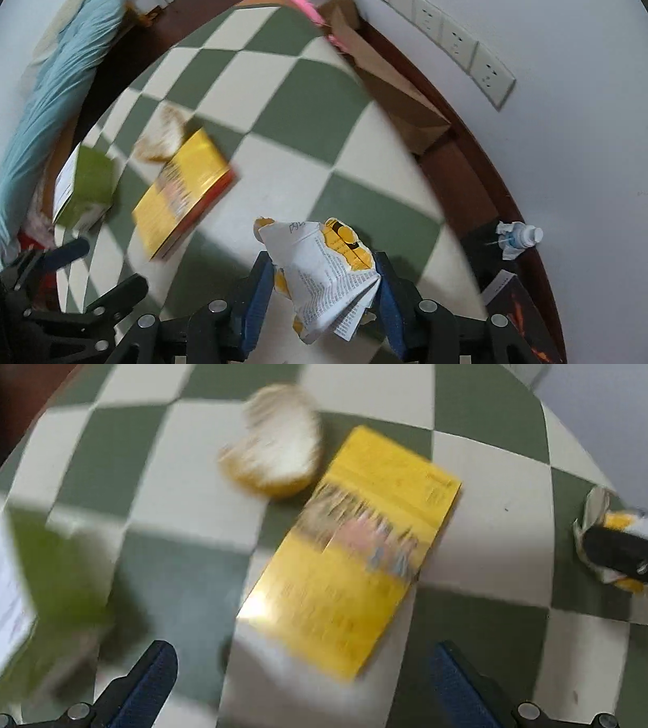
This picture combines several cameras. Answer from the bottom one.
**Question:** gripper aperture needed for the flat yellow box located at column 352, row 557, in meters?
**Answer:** 0.060 m

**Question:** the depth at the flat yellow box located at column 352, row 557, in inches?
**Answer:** 5.7 in

